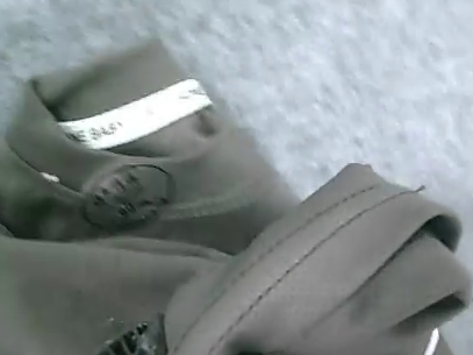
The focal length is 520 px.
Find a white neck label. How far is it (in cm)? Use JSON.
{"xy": [135, 118], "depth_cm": 17.0}
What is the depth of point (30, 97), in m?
0.166
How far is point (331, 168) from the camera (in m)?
0.207
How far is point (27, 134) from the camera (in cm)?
16.7
